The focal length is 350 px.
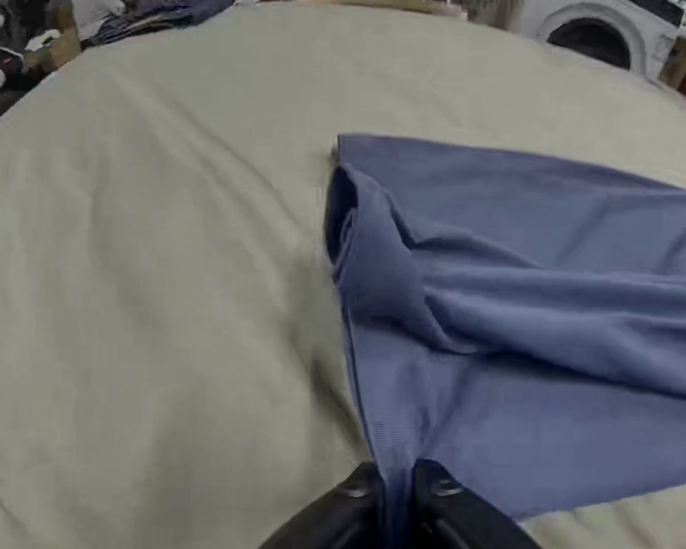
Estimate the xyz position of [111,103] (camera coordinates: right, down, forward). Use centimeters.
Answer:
(-28.4, -20.9, 34.7)

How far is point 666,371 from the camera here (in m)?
0.14

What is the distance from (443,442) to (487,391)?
35mm

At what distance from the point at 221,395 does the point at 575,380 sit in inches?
7.18

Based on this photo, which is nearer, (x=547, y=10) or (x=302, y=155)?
(x=302, y=155)

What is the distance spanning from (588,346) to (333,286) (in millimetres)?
143

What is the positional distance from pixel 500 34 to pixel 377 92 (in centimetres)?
51.7

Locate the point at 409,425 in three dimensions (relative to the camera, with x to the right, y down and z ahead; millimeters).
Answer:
(27, 64, 139)

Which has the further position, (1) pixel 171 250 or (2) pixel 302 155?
(2) pixel 302 155

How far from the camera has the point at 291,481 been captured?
5.13 inches

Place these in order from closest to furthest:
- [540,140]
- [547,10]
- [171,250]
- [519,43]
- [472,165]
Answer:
1. [171,250]
2. [472,165]
3. [540,140]
4. [519,43]
5. [547,10]

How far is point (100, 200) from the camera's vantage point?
238mm

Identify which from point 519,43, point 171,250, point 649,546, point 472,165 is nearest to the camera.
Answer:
point 649,546

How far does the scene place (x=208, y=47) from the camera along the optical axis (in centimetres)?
44.8

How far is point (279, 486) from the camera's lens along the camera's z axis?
12.9 cm

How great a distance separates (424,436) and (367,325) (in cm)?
6.0

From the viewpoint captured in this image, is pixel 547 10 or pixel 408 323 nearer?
pixel 408 323

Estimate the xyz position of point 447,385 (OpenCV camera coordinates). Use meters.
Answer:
(0.049, 0.052, 0.156)

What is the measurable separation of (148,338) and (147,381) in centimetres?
2.4

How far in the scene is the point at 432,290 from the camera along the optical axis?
0.581ft

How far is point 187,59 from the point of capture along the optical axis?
0.42 metres

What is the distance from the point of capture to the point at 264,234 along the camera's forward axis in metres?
0.21

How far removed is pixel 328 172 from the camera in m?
0.25
